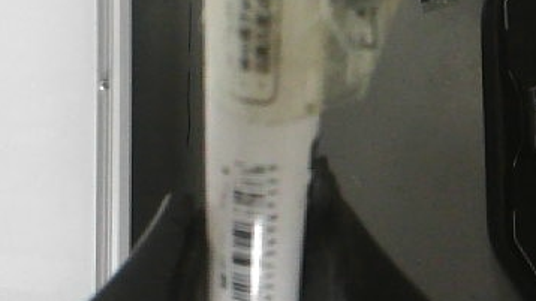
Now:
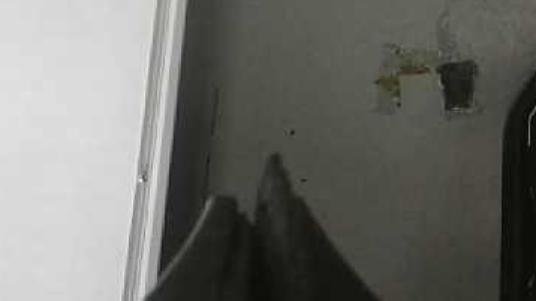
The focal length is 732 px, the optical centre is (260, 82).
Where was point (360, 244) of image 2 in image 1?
[346, 143]
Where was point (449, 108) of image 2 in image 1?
[426, 0]
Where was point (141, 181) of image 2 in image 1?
[102, 89]
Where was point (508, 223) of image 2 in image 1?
[490, 108]
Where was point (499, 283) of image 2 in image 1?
[484, 167]
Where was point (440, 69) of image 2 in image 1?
out of view
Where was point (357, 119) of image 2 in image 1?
hidden
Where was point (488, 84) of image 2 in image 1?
out of view
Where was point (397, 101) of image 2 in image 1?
out of view
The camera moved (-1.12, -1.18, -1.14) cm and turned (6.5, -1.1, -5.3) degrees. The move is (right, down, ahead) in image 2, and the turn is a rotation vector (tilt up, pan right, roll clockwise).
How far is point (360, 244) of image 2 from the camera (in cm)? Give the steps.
In image 1: (346, 143)
Lens distortion: small
With the camera's turn undone = (346, 143) rotated by (-6.5, 1.1, 5.3) degrees = (352, 236)
Shift in x = 352 - 360 = -8 px, too small to triangulate
Depth ≈ 96.2 cm
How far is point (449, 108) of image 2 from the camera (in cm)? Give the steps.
In image 1: (426, 0)
Lens distortion: small
With the camera's turn undone = (426, 0) rotated by (-6.5, 1.1, 5.3) degrees = (443, 99)
Shift in y = 99 - 108 = -9 px, too small to triangulate
Depth ≈ 97.2 cm
